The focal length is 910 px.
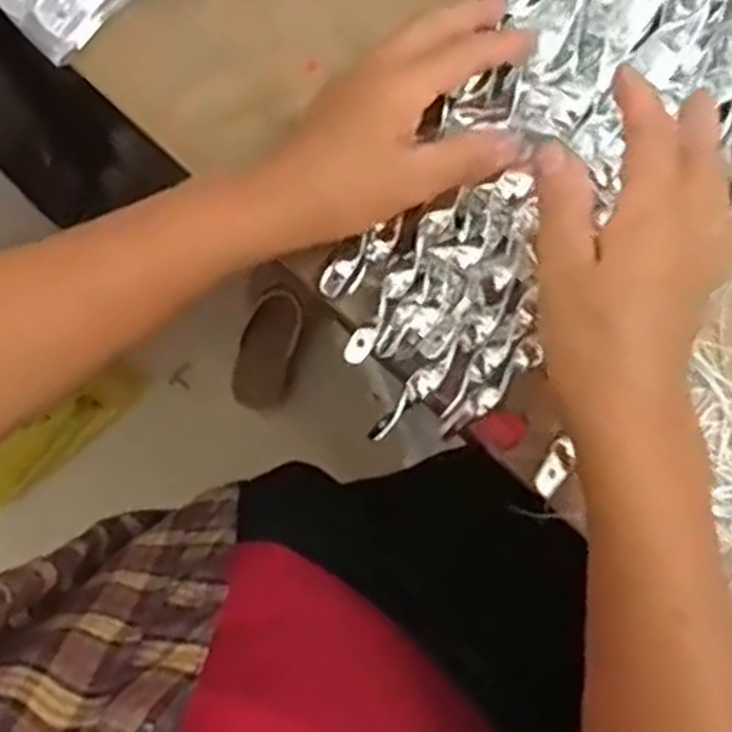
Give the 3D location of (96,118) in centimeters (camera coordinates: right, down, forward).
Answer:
(-31.5, -29.3, 105.5)

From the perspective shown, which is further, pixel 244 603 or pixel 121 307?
pixel 244 603

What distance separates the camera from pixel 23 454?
3.510 ft

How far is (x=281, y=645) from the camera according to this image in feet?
1.29

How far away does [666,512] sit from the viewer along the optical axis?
0.32 metres

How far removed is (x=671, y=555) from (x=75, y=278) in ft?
0.80

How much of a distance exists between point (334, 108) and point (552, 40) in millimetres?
122

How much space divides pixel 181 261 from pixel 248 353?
30.15 inches

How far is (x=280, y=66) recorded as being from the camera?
0.44 m

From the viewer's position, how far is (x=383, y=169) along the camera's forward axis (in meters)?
0.38

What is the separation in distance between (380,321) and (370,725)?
165 millimetres

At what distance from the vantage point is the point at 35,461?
1089mm

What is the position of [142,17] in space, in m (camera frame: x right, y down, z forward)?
(-0.112, -0.175, 0.446)

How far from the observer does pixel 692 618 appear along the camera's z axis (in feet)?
1.01

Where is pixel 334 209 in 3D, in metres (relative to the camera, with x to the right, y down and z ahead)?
(-0.013, -0.066, 0.378)

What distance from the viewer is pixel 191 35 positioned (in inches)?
17.99

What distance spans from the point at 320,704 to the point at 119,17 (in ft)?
1.08

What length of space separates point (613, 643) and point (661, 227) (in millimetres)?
148

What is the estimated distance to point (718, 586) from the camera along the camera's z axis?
0.32 meters
